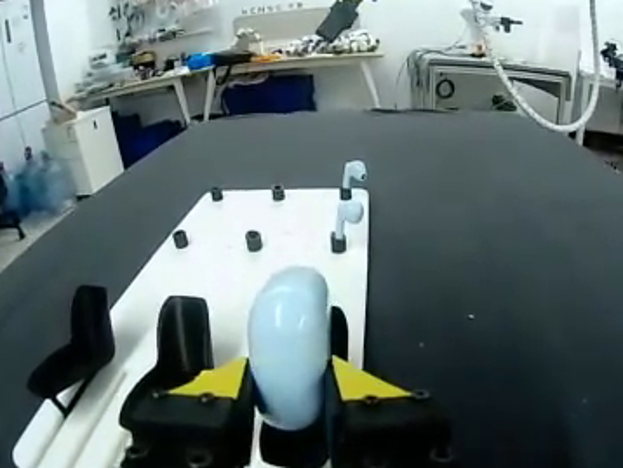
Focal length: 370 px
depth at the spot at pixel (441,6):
235 centimeters
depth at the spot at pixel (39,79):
245 centimeters
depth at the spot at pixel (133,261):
27 centimeters
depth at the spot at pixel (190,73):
245 centimeters
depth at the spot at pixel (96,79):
279 centimeters
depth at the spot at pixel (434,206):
32 centimeters
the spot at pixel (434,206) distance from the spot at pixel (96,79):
354 centimeters
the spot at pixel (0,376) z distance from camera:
16 centimeters
